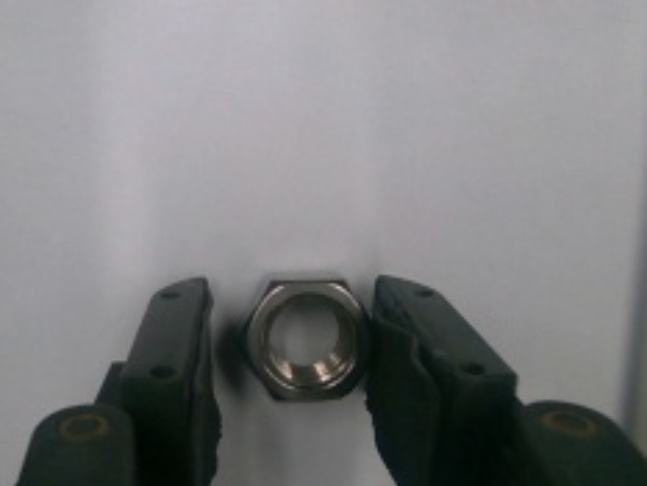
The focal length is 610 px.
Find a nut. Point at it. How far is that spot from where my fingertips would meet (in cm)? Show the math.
Where the fingertips would meet: pixel (288, 323), depth ≈ 11.2 cm
Nut: pixel (320, 379), depth ≈ 9.0 cm
Forward = object depth - fingertip depth = 9.0 - 11.2 = -2.2 cm
Right of the fingertips ≈ 0.3 cm
Down from the fingertips ≈ 0.7 cm
Distance = √(forward² + right² + down²) = √((-2.2)² + 0.3² + 0.7²) = 2.3 cm
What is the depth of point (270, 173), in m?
0.11
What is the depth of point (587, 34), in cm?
10.2
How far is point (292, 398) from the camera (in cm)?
8.7
